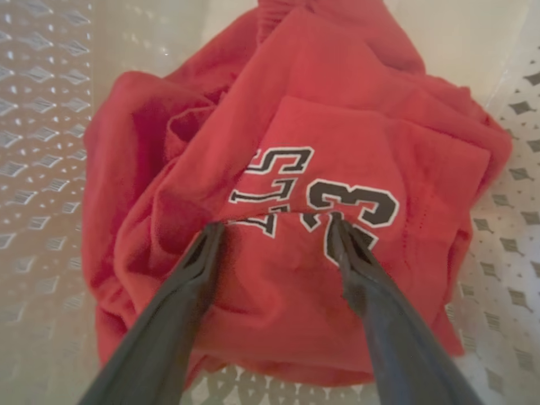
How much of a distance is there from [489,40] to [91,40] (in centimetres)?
18.5

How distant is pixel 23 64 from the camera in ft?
0.341

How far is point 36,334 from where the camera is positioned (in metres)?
0.112

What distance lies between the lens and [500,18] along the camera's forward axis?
0.373ft

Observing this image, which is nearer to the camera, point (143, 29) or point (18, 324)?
point (18, 324)

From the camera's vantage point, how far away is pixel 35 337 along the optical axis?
0.111 metres

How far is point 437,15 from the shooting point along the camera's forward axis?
0.397 feet

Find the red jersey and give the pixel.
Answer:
(335, 124)

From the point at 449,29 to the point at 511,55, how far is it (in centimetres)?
3.0

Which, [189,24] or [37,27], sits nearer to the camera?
[37,27]

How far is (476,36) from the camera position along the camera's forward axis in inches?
4.74

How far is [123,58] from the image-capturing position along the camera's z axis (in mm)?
137

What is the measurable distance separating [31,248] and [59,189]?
2.8 cm

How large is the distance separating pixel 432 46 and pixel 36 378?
220mm

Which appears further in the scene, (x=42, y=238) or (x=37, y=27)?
(x=42, y=238)

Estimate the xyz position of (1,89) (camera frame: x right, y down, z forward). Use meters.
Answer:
(-0.098, -0.041, 0.100)

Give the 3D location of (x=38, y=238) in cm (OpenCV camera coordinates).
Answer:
(-10.0, 1.5, 12.3)

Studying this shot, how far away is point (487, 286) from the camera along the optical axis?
0.106 meters
